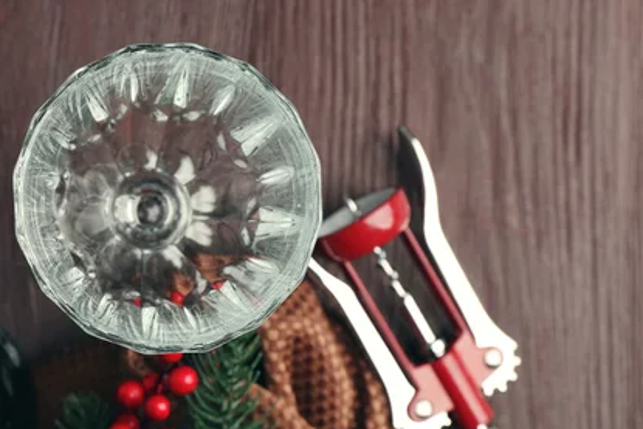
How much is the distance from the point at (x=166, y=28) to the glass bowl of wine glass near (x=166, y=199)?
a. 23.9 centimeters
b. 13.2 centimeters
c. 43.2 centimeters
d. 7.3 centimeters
d.
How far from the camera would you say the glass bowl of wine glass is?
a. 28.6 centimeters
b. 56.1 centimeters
b.
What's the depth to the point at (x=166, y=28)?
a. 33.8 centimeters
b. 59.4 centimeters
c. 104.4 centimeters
b.
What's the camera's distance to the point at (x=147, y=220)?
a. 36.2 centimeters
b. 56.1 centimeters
b.
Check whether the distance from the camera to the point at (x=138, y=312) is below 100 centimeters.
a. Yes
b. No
a.
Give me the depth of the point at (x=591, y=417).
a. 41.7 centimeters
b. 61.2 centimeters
b.
